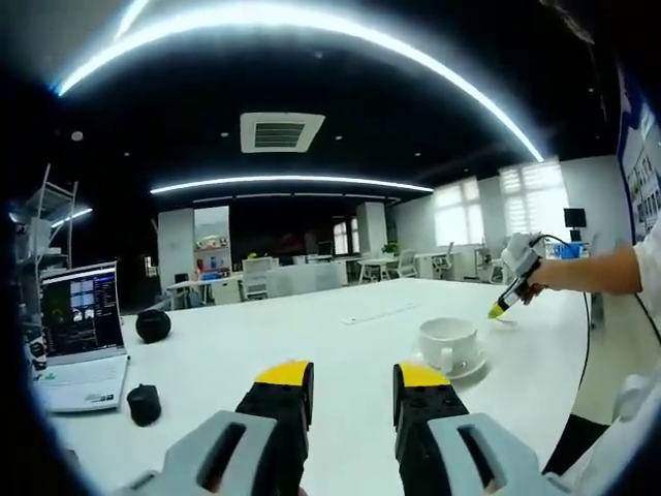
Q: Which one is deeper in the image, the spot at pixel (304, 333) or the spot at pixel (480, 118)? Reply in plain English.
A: It's the spot at pixel (480, 118).
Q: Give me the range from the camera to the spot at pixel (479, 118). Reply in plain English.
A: About 2.07 m from the camera.
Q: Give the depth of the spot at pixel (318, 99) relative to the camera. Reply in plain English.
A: Maybe 1.82 m.
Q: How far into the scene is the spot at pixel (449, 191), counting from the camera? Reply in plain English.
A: 4.97 m or so.
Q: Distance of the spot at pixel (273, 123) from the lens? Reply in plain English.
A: 1.93 m.
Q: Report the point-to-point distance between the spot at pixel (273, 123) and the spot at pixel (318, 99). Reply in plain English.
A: approx 0.56 m
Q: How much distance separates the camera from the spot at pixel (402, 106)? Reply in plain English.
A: The spot at pixel (402, 106) sits about 2.04 m away.
